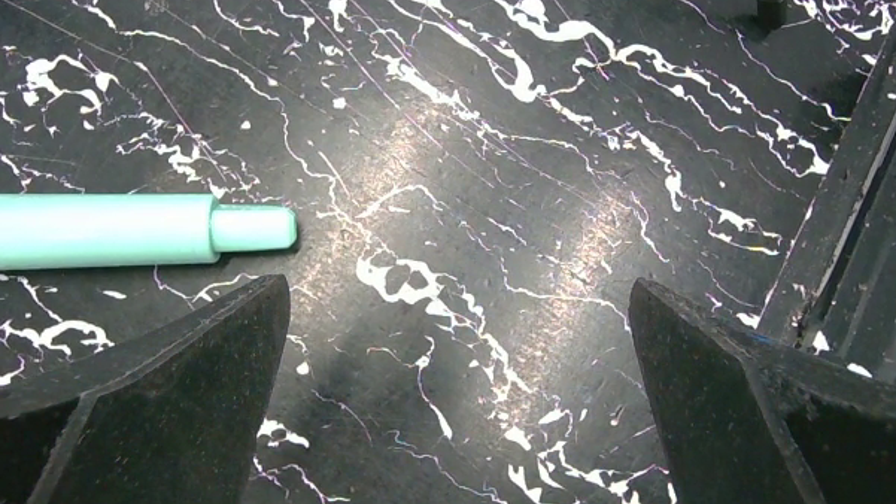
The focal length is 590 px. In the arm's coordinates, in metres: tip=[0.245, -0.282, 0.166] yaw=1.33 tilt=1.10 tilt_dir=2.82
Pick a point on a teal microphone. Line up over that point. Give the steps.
Teal microphone: at (48, 230)
Going straight down, the gripper lands at: (415, 322)
Error right in the picture ≈ -0.161 m
Error up in the picture ≈ 0.034 m
Picture right, in the arm's axes = (cos(yaw), sin(yaw)) = (cos(1.33), sin(1.33)) = (0.238, 0.971)
Picture up, in the arm's axes = (-sin(yaw), cos(yaw)) = (-0.971, 0.238)
Move = error right · picture right + error up · picture up = -0.161 · (0.238, 0.971) + 0.034 · (-0.971, 0.238) = (-0.071, -0.148) m
Goal = tip + move = (0.245, -0.282) + (-0.071, -0.148) = (0.174, -0.430) m
Length of the move = √((-0.071)² + (-0.148)²) = 0.164 m
Lined up before moving (within 0.02 m)? 0.164 ≥ 0.02, so no
